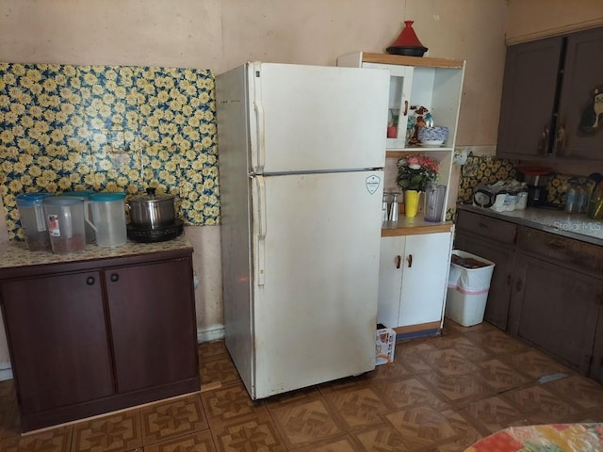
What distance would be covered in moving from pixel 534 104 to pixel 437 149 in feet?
2.98

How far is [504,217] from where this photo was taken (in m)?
3.03

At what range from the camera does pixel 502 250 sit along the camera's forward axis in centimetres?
309

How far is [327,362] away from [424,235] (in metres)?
1.09

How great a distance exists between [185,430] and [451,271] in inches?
84.4

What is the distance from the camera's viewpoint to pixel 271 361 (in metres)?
2.27

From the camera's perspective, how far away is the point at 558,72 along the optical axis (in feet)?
9.53

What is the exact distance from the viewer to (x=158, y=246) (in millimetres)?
2227

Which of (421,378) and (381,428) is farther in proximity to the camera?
(421,378)

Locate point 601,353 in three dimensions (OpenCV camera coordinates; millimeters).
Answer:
(1774, 755, 2498)

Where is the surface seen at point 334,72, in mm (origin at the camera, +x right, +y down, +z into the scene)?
(163, -746, 2059)

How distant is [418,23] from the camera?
3.03 metres

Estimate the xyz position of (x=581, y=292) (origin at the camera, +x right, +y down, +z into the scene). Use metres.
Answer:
(1.70, 0.40, 2.57)

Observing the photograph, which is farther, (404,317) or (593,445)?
(404,317)

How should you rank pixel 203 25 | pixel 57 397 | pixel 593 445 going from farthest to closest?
pixel 203 25
pixel 57 397
pixel 593 445

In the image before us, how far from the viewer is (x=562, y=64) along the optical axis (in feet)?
9.46

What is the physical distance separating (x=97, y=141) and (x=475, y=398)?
8.51 ft

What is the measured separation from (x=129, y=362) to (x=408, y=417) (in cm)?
150

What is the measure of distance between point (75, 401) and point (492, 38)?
3.72 metres

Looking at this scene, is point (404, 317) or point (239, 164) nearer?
point (239, 164)

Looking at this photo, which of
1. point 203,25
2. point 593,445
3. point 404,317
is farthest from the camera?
point 404,317

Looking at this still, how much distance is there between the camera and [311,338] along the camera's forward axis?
2332 millimetres

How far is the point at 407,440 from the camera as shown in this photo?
2.07m
